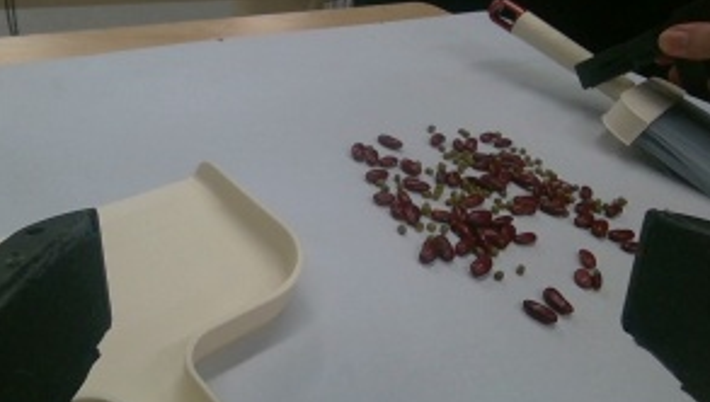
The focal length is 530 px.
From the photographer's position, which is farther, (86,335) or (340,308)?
(340,308)

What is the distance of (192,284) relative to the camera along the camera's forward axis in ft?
0.71

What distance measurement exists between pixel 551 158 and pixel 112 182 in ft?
0.96

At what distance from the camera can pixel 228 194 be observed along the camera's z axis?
0.26 metres

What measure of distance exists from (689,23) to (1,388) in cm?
46.4

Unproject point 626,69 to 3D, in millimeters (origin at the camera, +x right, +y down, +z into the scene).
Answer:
(213, -104, 437)

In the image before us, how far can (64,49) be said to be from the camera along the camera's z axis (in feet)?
1.38

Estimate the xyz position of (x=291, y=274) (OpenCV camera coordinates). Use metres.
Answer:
(-0.026, 0.030, 0.208)

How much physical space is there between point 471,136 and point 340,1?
1617 millimetres

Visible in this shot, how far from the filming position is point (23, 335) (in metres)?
0.06

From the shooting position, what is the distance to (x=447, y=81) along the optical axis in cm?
47.4

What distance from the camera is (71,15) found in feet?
4.66

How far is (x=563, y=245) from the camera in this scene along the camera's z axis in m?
0.30

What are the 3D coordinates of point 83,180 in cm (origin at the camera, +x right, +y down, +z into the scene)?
(-13.9, -1.1, 25.9)

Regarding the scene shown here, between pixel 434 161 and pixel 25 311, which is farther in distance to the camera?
pixel 434 161

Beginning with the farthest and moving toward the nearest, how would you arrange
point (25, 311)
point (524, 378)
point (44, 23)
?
point (44, 23) > point (524, 378) > point (25, 311)

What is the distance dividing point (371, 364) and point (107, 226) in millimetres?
133

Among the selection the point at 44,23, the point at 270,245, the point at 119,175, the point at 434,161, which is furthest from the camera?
the point at 44,23

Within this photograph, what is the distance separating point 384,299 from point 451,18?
50.7 centimetres

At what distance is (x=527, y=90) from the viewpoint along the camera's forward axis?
49.1cm

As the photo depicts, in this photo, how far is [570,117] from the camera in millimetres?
459

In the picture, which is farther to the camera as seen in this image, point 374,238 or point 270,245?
point 374,238

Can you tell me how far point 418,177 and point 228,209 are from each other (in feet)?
0.41
